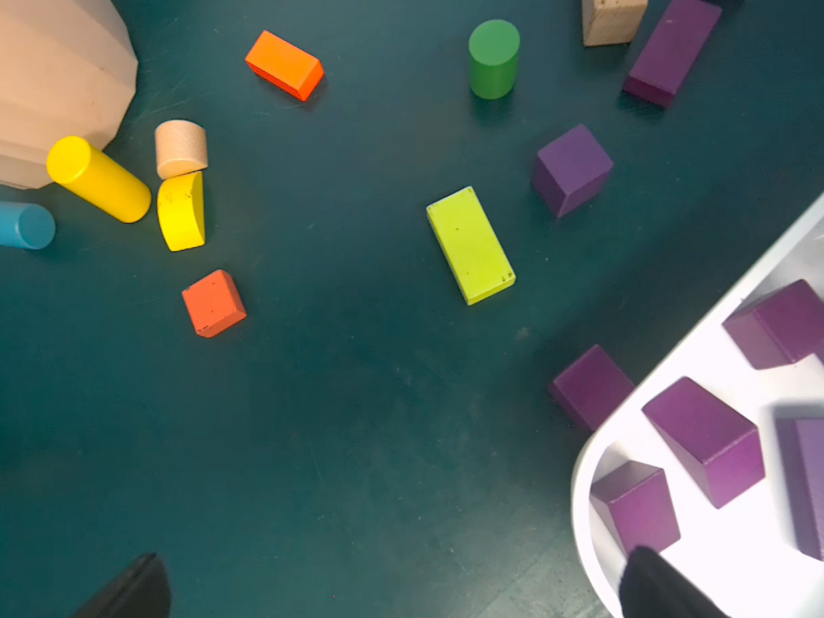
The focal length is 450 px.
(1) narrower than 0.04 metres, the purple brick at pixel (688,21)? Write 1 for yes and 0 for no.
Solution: 1
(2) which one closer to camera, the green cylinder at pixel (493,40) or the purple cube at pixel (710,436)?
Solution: The nearer one is the purple cube.
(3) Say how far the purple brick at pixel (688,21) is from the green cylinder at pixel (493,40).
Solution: I get 0.115 metres.
